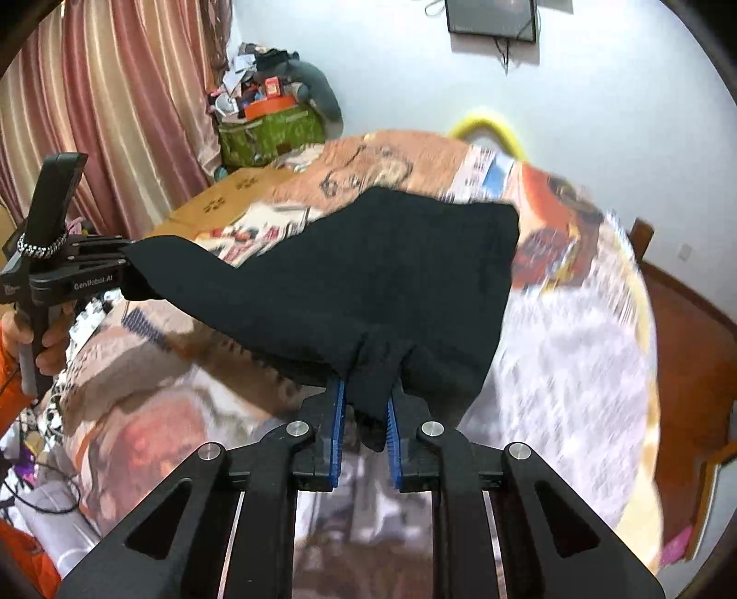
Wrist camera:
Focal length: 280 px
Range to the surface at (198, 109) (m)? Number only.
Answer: 1.288
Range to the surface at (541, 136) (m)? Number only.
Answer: 0.955
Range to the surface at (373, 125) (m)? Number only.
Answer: 1.416
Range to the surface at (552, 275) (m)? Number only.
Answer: 0.272
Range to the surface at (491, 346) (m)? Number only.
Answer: 0.219
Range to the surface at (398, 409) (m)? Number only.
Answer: 0.091
